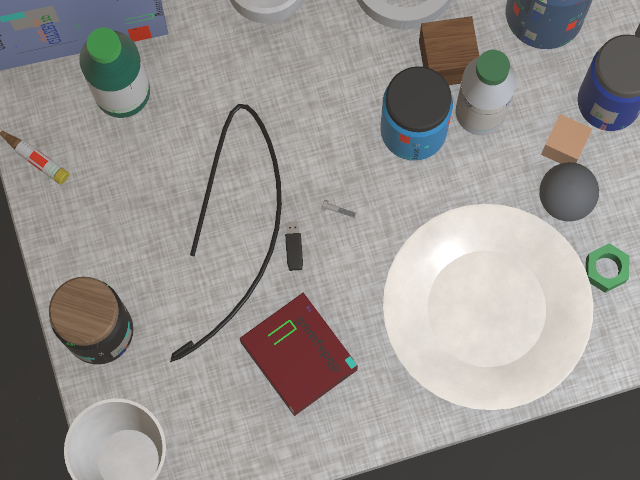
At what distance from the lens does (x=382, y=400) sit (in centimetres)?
155.7

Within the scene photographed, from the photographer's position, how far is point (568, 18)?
155.3 cm

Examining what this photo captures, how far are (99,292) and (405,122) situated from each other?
0.319 metres

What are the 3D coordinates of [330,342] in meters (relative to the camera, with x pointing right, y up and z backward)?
(0.010, -0.096, -1.540)

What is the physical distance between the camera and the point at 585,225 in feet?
5.231

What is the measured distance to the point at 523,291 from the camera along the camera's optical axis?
1576 mm

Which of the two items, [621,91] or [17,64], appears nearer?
[621,91]

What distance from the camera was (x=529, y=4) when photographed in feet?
5.062

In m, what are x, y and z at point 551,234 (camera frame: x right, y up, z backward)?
(0.222, 0.005, -1.574)

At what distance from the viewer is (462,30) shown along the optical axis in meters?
1.589

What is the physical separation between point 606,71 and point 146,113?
1.477 ft

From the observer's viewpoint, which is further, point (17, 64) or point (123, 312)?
point (17, 64)

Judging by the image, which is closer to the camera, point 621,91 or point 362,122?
point 621,91

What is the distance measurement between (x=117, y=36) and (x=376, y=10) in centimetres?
27.3

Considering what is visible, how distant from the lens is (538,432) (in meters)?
2.224

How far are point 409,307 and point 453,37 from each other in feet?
0.867

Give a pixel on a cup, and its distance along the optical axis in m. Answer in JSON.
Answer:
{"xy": [115, 443], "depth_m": 1.546}

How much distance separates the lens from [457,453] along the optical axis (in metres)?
2.218
